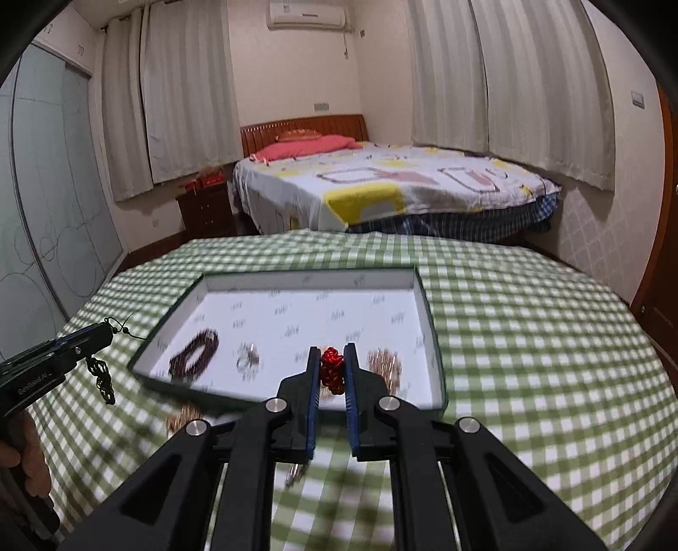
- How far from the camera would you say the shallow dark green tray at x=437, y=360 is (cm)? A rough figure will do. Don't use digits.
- Twenty-one centimetres.
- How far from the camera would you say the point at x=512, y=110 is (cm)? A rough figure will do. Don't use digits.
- Ninety-eight centimetres.
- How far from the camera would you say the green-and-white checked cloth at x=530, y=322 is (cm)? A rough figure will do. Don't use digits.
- Twenty-six centimetres.
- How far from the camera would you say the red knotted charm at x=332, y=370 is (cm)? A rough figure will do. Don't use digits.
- Eleven centimetres.
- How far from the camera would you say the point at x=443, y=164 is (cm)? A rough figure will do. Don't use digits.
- One hundred four centimetres.
